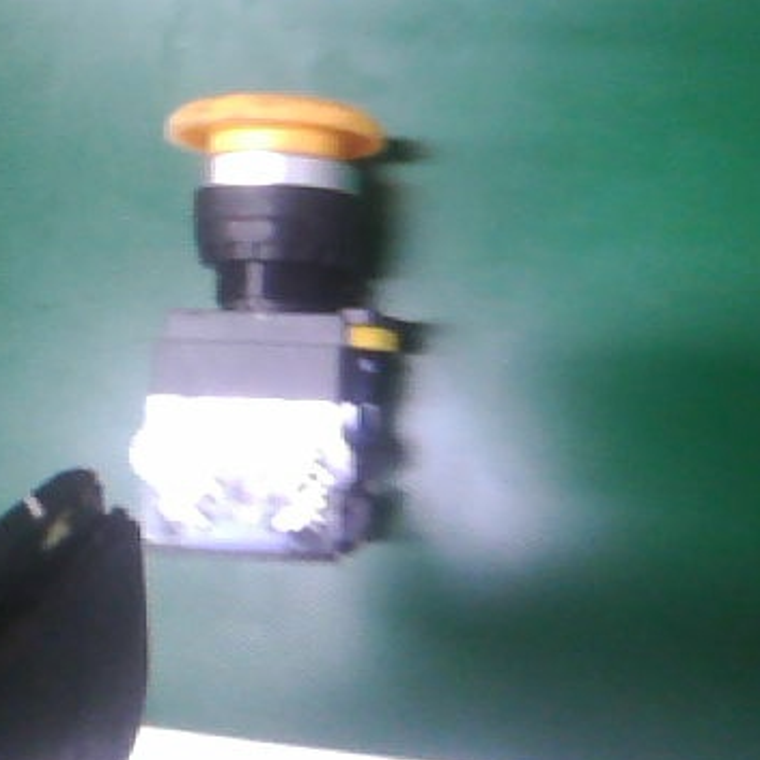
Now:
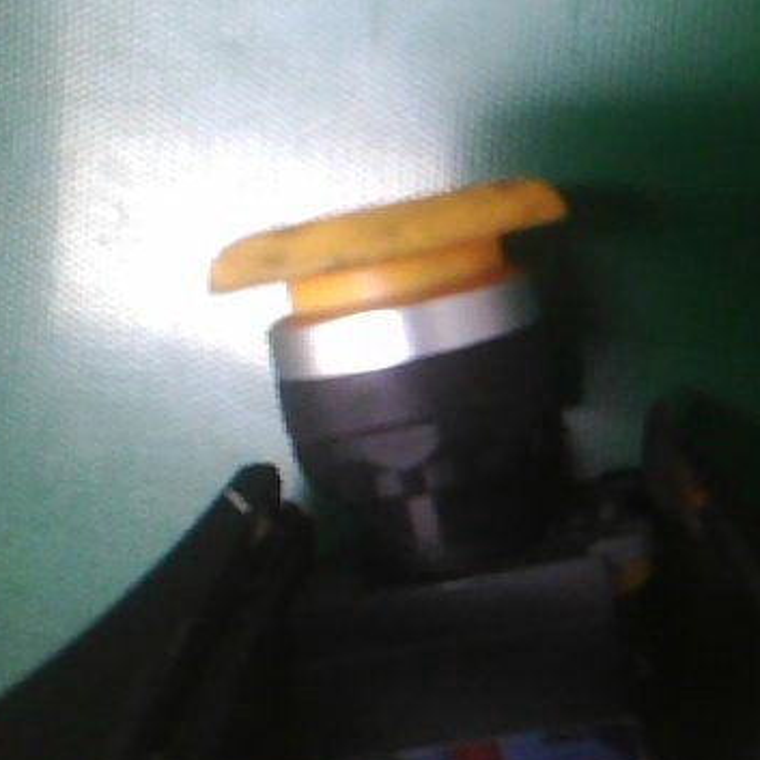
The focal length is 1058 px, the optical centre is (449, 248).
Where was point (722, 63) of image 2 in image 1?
[594, 98]
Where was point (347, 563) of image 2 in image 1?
on the gripper
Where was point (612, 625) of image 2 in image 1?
on the gripper
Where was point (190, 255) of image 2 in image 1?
hidden
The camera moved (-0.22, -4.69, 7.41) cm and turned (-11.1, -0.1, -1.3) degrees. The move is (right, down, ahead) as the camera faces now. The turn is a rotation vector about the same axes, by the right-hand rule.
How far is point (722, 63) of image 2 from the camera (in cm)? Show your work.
Same point in image 1: (594, 98)
Lens distortion: small
With the camera's turn undone = (594, 98) rotated by (11.1, 0.1, 1.3) degrees = (609, -116)
Parallax in y = -116 - 63 = -179 px
Pixels from centre = -116 - 248 = -364 px
Depth = (focal length * move down - pixels from centre * move ahead) / parallax = (1058 * (-4.69) - (-364) * 7.41) / (-179) = (-4962.02 - (-2697.24)) / (-179) = -2264.78 / (-179) = 12.7 cm
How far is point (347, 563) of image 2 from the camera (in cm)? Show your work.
Same point in image 1: it moves with the camera, so can't triangulate
Depth ~ 9.6 cm
